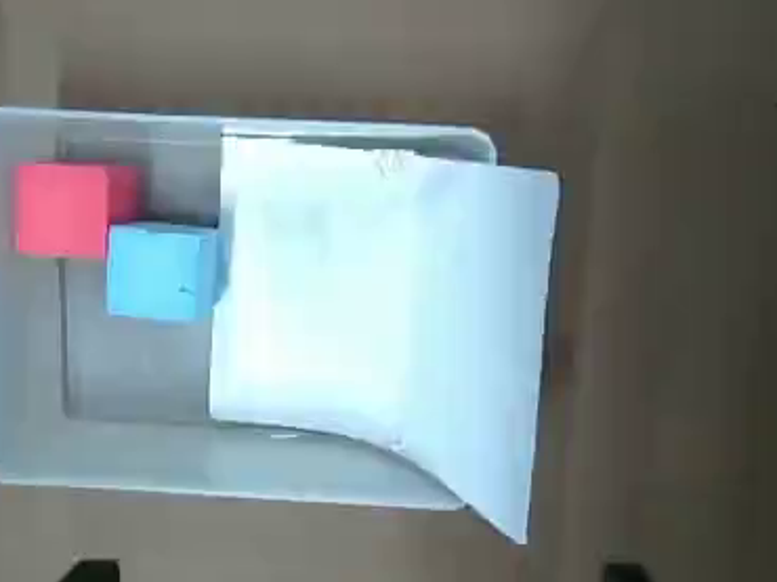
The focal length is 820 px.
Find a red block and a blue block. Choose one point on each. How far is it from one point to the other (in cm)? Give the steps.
Red block: pixel (66, 204), depth ≈ 53.8 cm
Blue block: pixel (160, 263), depth ≈ 54.5 cm
Gap in the image plane ≈ 7.2 cm
Depth gap = 54.5 - 53.8 = 0.7 cm
Straight-line distance = sqrt(gap in the image plane^2 + depth gap^2) = sqrt(7.2^2 + 0.7^2) = 7.2 cm
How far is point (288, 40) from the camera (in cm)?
57.7
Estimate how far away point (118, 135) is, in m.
0.584
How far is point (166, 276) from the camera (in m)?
0.547
